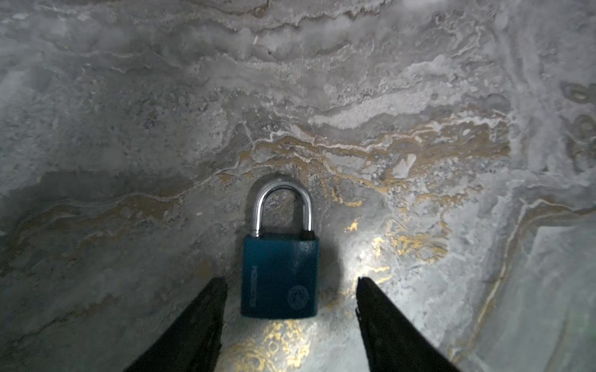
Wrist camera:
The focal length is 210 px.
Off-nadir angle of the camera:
3 degrees
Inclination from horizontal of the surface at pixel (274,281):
2 degrees
